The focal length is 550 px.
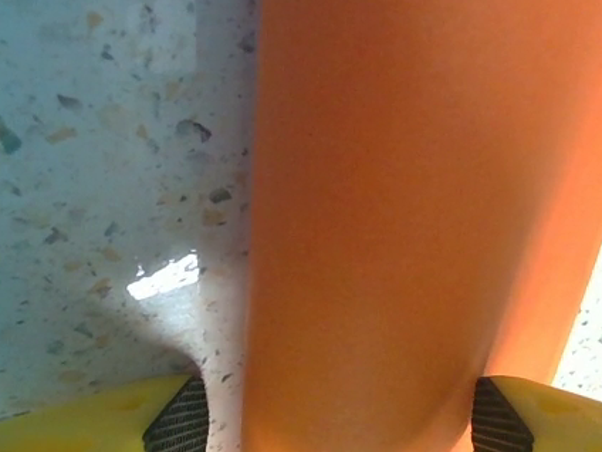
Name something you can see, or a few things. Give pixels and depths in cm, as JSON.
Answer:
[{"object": "strip", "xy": [445, 140], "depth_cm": 7.5}]

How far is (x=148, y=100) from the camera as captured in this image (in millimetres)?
69

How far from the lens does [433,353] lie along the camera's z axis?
0.306ft

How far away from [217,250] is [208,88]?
0.081 ft

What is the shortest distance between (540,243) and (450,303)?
0.023 meters

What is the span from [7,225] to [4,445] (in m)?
0.026

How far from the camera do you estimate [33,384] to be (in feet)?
0.272

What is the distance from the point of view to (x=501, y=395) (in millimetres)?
79

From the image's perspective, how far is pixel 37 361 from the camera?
81mm

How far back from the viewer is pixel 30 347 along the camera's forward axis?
0.080 metres

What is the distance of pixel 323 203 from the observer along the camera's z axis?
0.076 meters

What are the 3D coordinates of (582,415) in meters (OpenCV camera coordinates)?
(0.037, 0.025, 0.072)

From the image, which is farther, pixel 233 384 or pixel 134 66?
pixel 233 384

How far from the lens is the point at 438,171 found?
0.253ft

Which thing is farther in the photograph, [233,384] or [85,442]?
[233,384]

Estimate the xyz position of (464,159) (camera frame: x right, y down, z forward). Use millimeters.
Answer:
(24, -9, 78)

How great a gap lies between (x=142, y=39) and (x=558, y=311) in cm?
10.1
